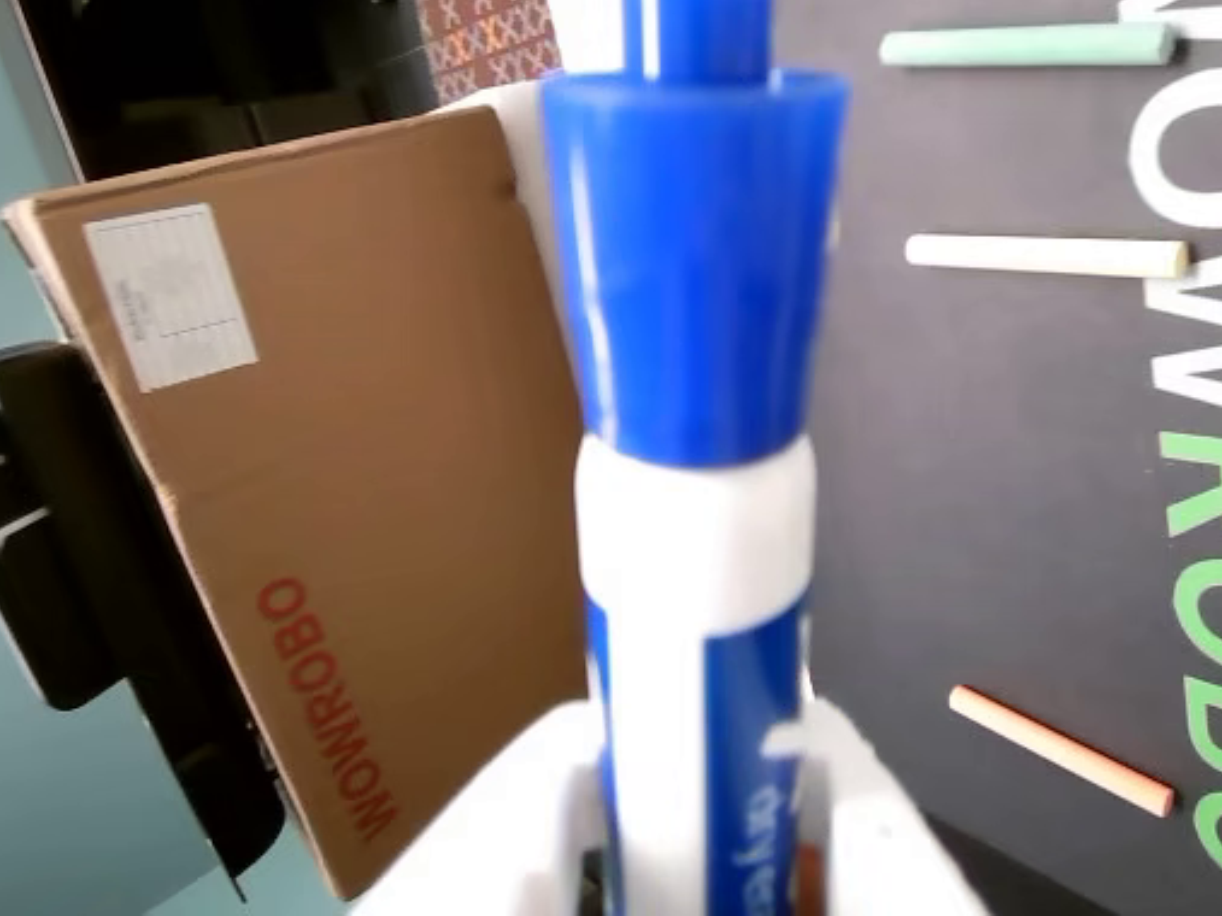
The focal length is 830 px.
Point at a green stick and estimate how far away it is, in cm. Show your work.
Location: (1027, 44)
Opposite edges: (880, 47), (1177, 44)
Size in the image = √((1177 - 880)² + (47 - 44)²) = 297 px
True size ≈ 8.5 cm
Distance = focal length · true size / size in the image = 830 · 8.5 / 297 = 23.8 cm
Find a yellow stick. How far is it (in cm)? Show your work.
Location: (1047, 256)
Opposite edges: (905, 247), (1189, 261)
Size in the image = √((1189 - 905)² + (261 - 247)²) = 284 px
True size ≈ 8.5 cm
Distance = focal length · true size / size in the image = 830 · 8.5 / 284 = 24.8 cm
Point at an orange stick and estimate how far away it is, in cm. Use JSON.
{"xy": [1061, 753], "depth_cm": 30.1}
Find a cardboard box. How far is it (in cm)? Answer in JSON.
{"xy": [304, 480], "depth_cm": 44.3}
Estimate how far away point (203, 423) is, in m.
0.41
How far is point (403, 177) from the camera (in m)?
0.46
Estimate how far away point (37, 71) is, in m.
1.75
